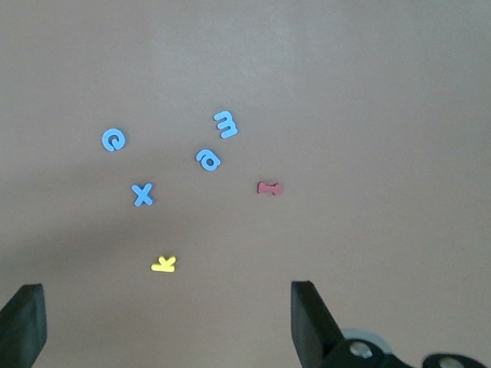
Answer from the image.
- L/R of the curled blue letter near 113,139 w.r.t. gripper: Left.
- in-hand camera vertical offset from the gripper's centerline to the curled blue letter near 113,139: Up by 0.5 centimeters.
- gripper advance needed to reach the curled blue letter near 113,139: 43.5 centimeters.
